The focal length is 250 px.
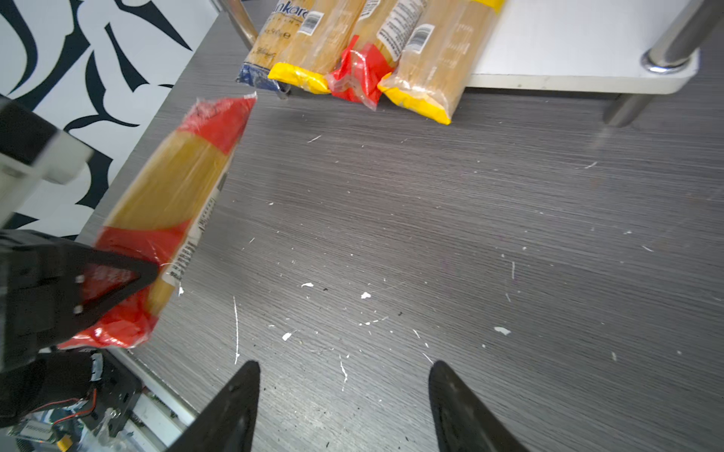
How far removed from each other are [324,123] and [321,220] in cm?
15.9

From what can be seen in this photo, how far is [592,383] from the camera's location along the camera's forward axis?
0.678 feet

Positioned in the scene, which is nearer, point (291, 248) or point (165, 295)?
point (165, 295)

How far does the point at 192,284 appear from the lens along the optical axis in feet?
1.207

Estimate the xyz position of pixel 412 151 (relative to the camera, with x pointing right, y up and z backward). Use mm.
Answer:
(85, 95, -334)

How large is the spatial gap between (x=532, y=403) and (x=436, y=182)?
8.63 inches

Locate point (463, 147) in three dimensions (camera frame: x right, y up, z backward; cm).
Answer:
(14.3, 9.4, -31.5)

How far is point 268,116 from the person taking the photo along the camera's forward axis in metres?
0.446

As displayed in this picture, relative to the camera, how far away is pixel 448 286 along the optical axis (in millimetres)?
264

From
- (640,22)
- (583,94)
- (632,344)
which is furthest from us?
(583,94)

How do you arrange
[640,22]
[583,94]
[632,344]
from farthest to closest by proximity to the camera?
[583,94] → [640,22] → [632,344]

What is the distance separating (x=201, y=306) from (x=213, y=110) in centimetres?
24.1

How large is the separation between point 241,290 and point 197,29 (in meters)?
0.683

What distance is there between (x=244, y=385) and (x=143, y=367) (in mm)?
384

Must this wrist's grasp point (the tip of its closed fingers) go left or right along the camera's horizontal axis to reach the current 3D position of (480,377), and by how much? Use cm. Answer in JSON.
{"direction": "right", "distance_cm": 12.1}

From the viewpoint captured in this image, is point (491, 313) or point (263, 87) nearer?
point (491, 313)

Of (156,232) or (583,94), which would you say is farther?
(583,94)

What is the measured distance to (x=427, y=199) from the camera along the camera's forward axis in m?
0.305

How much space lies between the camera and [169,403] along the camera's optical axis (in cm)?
31.3

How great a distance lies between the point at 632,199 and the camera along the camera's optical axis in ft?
0.797

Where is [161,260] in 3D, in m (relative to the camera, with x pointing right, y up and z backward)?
(-0.183, -0.030, -0.249)

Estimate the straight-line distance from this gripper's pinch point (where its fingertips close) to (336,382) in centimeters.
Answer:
19.9

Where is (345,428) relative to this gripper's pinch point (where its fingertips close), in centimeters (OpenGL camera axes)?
(-0.1, -13.4, -15.4)

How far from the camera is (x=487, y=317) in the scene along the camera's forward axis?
245 millimetres

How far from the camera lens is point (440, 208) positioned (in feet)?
0.973

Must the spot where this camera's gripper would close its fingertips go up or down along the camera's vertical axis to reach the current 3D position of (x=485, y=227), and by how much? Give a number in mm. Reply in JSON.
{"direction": "up", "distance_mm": 51}

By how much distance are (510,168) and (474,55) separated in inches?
4.72
